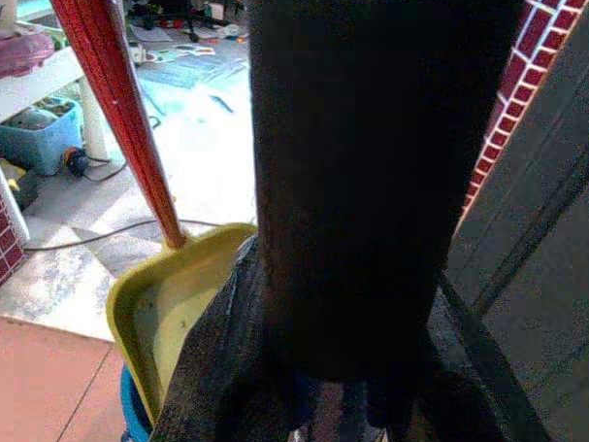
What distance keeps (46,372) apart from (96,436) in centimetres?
18.0

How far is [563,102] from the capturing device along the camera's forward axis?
0.47 metres

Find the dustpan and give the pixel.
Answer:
[177, 310]

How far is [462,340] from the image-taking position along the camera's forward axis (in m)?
0.06

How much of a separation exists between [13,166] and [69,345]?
0.56 m

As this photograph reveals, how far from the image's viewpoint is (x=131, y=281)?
1.559ft

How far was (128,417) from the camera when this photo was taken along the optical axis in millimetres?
552

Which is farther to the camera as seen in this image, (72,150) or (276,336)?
(72,150)

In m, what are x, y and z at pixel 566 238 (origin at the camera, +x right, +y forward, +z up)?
(0.387, 0.556, -0.025)

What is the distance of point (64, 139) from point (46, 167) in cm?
11.0

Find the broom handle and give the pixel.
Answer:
(124, 107)

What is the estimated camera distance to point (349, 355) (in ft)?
0.20

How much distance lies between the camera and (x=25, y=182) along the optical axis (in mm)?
1082

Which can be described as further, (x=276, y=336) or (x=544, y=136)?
(x=544, y=136)

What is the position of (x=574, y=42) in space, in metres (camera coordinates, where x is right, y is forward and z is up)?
(0.313, 0.435, 0.200)

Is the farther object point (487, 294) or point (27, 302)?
point (27, 302)

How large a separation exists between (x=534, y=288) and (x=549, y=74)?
32.9 cm

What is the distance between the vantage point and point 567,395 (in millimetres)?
634

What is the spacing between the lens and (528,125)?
0.49 metres
